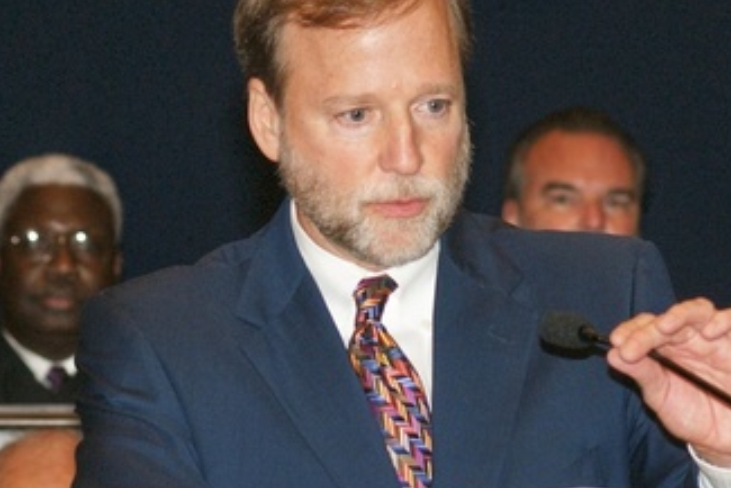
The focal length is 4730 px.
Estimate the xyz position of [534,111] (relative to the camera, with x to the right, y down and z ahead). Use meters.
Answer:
(0.56, -0.44, 15.58)

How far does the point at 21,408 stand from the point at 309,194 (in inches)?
208

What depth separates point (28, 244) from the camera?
13135 mm

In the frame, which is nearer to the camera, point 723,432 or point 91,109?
point 723,432

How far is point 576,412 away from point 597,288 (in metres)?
0.21

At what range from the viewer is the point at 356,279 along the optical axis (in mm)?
5467

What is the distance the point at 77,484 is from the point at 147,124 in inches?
406

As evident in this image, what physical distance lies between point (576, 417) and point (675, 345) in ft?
1.47

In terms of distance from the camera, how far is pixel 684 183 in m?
15.6

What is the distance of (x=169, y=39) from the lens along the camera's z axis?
15.5 meters

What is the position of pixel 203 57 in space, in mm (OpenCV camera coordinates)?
(-532, -613, 15518)

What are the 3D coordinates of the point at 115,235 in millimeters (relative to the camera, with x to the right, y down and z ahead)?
(-702, -25, 13277)

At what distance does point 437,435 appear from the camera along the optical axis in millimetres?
5166

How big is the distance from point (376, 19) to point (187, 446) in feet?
1.69

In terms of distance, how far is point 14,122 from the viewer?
50.5 feet

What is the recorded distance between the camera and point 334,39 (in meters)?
5.18

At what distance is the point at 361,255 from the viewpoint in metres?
5.28

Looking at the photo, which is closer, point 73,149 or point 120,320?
point 120,320

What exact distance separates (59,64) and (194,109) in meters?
0.47

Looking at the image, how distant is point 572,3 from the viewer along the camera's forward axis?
51.0ft

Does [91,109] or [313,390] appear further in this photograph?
[91,109]
